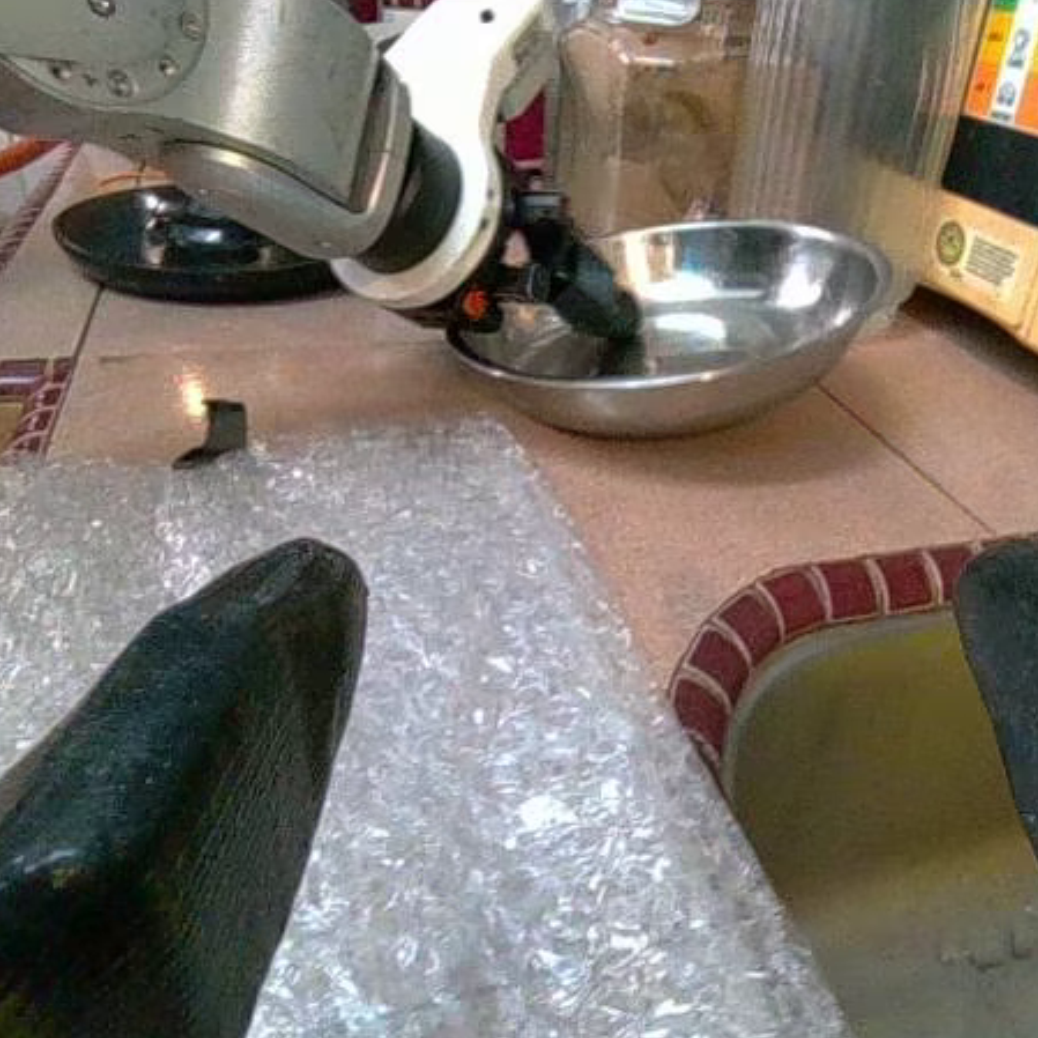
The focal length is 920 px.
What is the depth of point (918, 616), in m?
0.282
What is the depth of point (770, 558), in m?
0.277
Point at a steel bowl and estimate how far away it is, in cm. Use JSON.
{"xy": [754, 304], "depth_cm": 39.6}
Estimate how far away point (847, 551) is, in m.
0.285
